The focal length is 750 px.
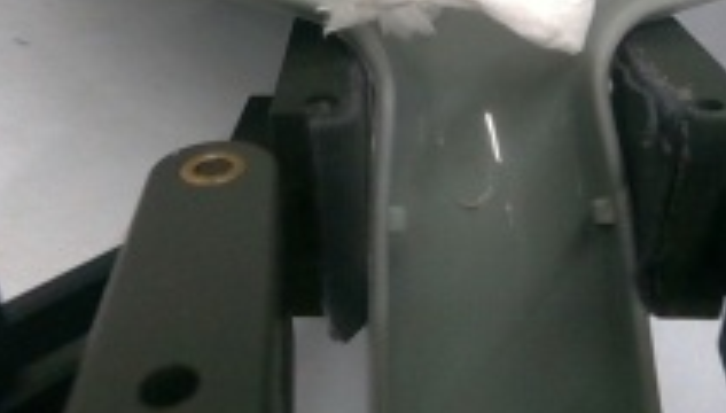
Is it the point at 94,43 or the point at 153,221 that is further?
the point at 94,43

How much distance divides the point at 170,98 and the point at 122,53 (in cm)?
1.0

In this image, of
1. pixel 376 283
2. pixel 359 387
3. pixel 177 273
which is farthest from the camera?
pixel 359 387

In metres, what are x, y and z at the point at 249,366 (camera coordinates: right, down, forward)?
(-0.008, 0.011, 0.057)

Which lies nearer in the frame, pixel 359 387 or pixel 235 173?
pixel 235 173

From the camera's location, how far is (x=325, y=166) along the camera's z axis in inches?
3.13

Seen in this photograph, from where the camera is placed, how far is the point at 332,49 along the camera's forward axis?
0.298 ft

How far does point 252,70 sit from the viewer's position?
0.12 metres

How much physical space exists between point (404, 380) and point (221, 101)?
0.06 meters

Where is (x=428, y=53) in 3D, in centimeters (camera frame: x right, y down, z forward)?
(0.8, -1.9, 9.0)

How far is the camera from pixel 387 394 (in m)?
0.09

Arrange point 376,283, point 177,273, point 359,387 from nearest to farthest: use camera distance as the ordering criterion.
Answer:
point 177,273 → point 376,283 → point 359,387

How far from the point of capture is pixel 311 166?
0.08 metres

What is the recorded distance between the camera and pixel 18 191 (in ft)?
0.38

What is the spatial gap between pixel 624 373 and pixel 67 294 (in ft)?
0.19

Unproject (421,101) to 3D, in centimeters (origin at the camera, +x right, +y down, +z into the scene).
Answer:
(0.7, -1.3, 9.1)

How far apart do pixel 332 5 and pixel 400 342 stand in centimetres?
4.0

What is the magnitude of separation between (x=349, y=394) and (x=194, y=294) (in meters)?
0.06

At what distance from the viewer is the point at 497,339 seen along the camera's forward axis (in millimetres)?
86

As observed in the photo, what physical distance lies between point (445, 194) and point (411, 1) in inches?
0.93

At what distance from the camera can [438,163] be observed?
92mm

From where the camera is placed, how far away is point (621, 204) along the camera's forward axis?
0.09 metres
